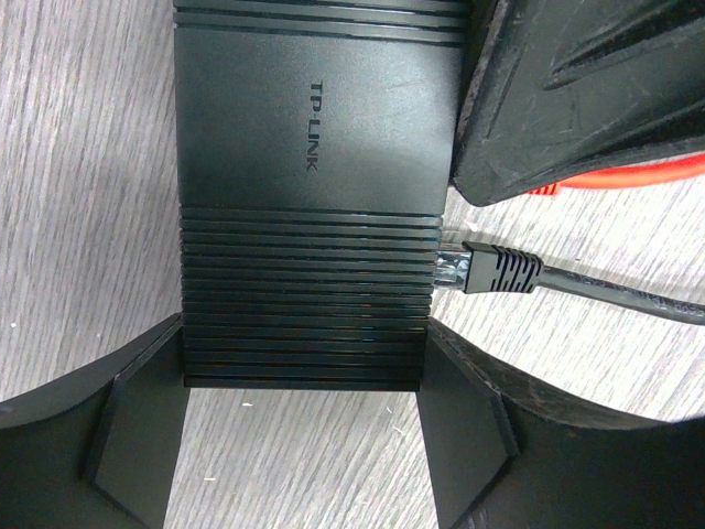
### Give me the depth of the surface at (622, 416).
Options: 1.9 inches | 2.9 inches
2.9 inches

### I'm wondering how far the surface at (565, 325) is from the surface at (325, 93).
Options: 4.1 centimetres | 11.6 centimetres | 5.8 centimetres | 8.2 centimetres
11.6 centimetres

